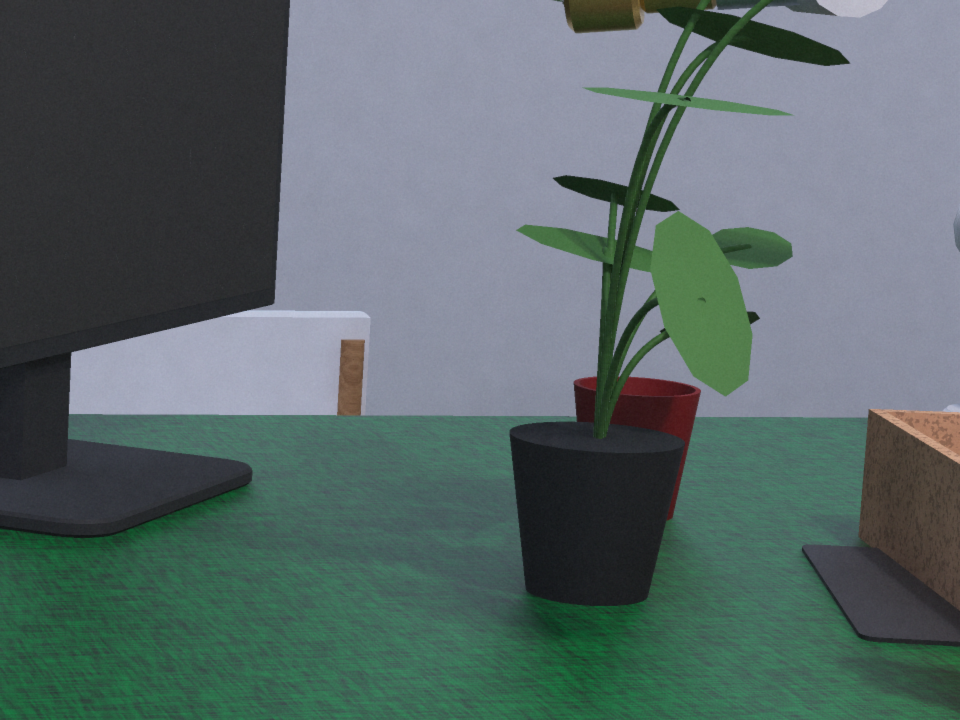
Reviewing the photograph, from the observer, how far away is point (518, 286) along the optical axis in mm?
4493

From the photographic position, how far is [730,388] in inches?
51.71

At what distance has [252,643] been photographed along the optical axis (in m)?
1.34

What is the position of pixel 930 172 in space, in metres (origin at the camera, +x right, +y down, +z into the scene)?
(0.734, -0.305, 4.748)

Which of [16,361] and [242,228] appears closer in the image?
[16,361]

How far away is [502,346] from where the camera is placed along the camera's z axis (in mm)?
4498

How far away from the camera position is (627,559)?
146.0 centimetres

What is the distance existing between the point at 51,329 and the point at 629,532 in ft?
1.24

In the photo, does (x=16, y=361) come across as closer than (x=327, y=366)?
Yes

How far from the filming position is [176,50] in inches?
68.99

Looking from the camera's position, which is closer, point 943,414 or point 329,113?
point 943,414

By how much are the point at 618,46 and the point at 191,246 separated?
2754 millimetres

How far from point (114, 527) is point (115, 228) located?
22.0 cm

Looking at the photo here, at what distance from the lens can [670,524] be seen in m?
1.68

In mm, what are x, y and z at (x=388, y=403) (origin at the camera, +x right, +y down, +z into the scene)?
(-139, 66, 4438)

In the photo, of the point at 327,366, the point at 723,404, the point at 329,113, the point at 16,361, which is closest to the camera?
the point at 16,361

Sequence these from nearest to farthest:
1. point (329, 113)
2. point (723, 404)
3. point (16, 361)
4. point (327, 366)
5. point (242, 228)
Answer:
1. point (16, 361)
2. point (242, 228)
3. point (327, 366)
4. point (329, 113)
5. point (723, 404)

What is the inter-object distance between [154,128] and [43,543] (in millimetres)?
314

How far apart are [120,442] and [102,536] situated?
28.9 centimetres

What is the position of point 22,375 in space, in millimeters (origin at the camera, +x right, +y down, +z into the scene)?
(-257, 9, 1636)

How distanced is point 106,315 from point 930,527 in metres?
0.50

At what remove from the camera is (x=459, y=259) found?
4.45m

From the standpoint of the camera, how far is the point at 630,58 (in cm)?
450.7
